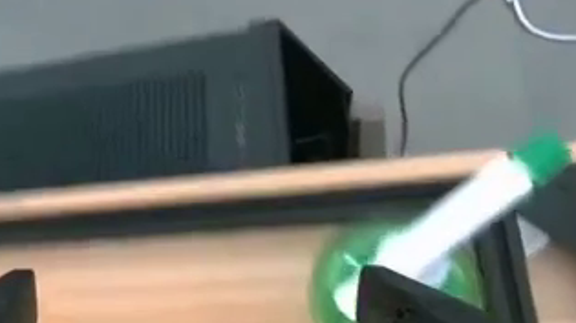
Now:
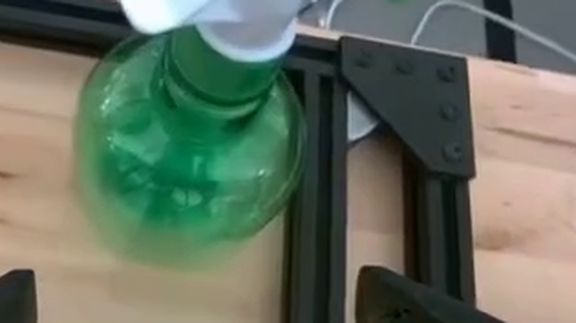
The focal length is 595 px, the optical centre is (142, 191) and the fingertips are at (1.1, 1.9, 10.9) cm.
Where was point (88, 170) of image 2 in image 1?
[321, 318]
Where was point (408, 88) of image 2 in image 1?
[570, 202]
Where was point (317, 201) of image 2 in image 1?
[507, 303]
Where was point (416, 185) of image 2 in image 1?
out of view
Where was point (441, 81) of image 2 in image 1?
out of view
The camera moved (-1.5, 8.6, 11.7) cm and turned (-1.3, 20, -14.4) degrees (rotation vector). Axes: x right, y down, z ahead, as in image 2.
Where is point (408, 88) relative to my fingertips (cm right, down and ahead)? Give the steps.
Match in image 1: (570, 202)
Lens distortion: small
Without the rotation = (570, 202) rotated by (1.3, -20, 14.4) degrees = (300, 254)
Parallax in y = 254 − 88 = 166 px
Pixels from centre = 254 − 191 = 63 px
Depth = (focal length × move down − pixels from centre × move ahead) ÷ parallax = (595 × 8.6 − 63 × 11.7) ÷ 166 = (5117 − 737.1) ÷ 166 = 4379.9 ÷ 166 = 26.4 cm
Right of the camera = (x − centre x) × depth ÷ focal length = (408 − 142) × 26.4 ÷ 595 = 11.8 cm
Down from the camera = (y − centre y) × depth ÷ focal length = (88 − 191) × 26.4 ÷ 595 = -4.6 cm
From the fingertips = (right, down, depth) − fingertips = (11.8, -4.6, 26.4) − (1.1, 1.9, 10.9) = (10.7, -6.5, 15.5) cm
Would closing now pinch that exact spot? no
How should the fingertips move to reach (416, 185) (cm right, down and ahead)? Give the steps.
Match in image 1: out of view, so can't triangulate
Depth ≈ 25.9 cm
Right of the camera = (x − centre x) × depth ÷ focal length = (416 − 142) × 25.9 ÷ 595 = 11.9 cm
Down from the camera = (y − centre y) × depth ÷ focal length = (185 − 191) × 25.9 ÷ 595 = -0.3 cm
From the fingertips = (right, down, depth) − fingertips = (11.9, -0.3, 25.9) − (1.1, 1.9, 10.9) = (10.8, -2.2, 15.0) cm
Would closing now pinch that exact spot? no
